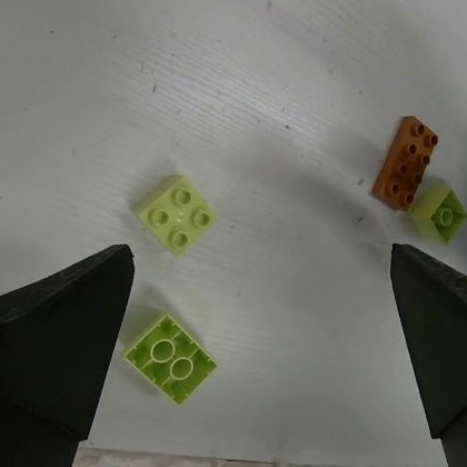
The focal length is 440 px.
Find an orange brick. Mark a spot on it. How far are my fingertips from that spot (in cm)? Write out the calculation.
Where the fingertips would meet: at (258, 253), depth ≈ 14.9 cm
Orange brick: at (399, 178), depth ≈ 31.4 cm
Ahead = object depth - fingertip depth = 31.4 - 14.9 = 16.5 cm
Right of the fingertips ≈ 9.5 cm
Down from the fingertips ≈ -3.6 cm
Total distance = √(ahead² + right² + down²) = √(16.5² + 9.5² + (-3.6)²) = 19.4 cm
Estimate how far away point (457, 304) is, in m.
0.096
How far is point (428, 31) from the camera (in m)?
0.323
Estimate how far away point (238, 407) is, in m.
0.284
